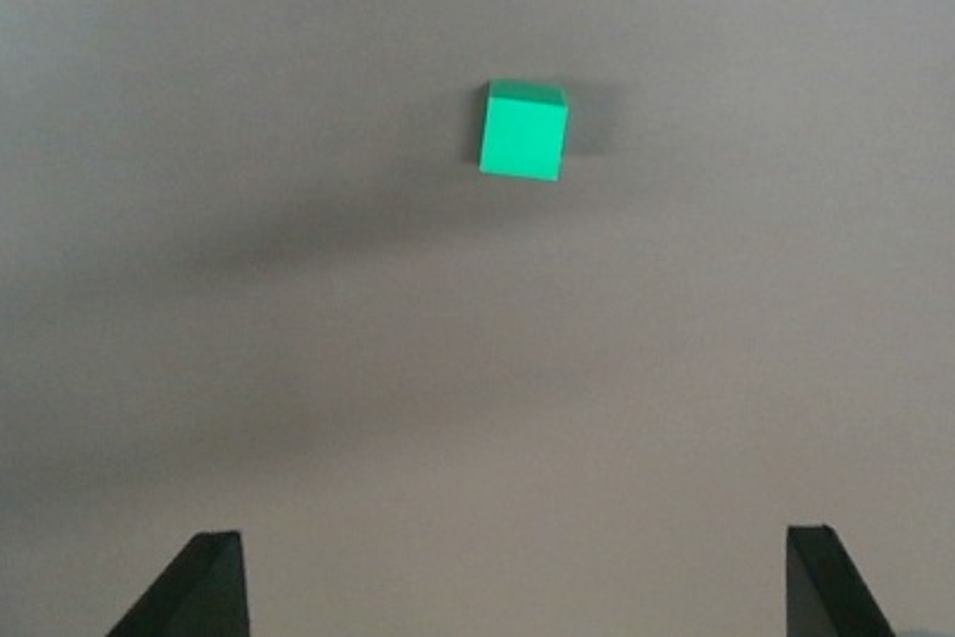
Quick one: depth of the green cube near (528,115)? In inches, please. No need to be exact. Reply in plain English.
It's about 17 inches away.
